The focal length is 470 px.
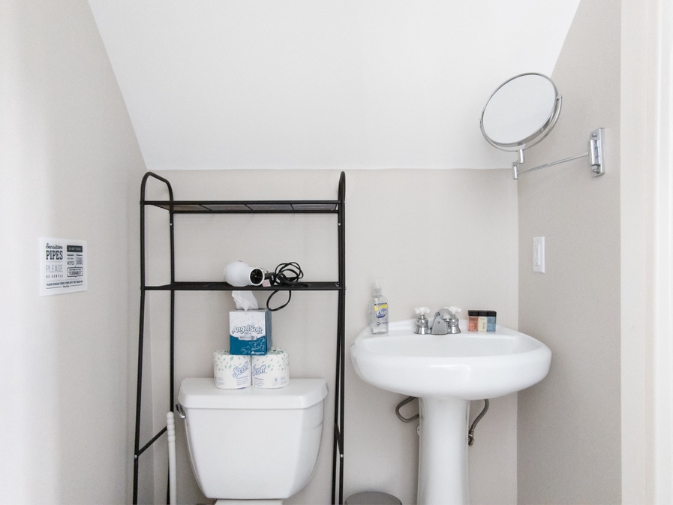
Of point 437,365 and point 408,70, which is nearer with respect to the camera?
point 437,365

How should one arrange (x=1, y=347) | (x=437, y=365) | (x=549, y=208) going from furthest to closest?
(x=549, y=208), (x=437, y=365), (x=1, y=347)

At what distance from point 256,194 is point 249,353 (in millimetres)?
568

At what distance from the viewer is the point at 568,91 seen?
134 centimetres

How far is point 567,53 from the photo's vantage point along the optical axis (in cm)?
136

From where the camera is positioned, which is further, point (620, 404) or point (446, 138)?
point (446, 138)

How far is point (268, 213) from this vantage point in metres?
1.68

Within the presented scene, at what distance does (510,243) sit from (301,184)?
788 millimetres

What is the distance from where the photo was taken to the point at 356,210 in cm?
170

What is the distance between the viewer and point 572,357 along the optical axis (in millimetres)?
1268

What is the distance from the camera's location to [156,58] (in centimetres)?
146

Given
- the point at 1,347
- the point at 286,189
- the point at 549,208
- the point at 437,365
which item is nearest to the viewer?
the point at 1,347

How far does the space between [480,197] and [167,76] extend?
3.72 ft

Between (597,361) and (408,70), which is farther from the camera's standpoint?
(408,70)

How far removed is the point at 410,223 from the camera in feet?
5.55

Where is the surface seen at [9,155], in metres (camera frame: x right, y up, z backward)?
(-0.69, 0.21, -1.01)

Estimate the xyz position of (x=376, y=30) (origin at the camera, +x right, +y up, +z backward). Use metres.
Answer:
(0.12, 0.66, -1.39)

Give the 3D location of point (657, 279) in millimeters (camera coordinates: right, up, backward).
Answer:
(680, -57, -971)

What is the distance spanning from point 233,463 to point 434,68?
4.55ft

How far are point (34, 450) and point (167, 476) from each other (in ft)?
2.54

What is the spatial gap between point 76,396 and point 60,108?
75 cm

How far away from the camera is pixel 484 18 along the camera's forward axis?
4.49 ft

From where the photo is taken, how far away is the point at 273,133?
1615 millimetres
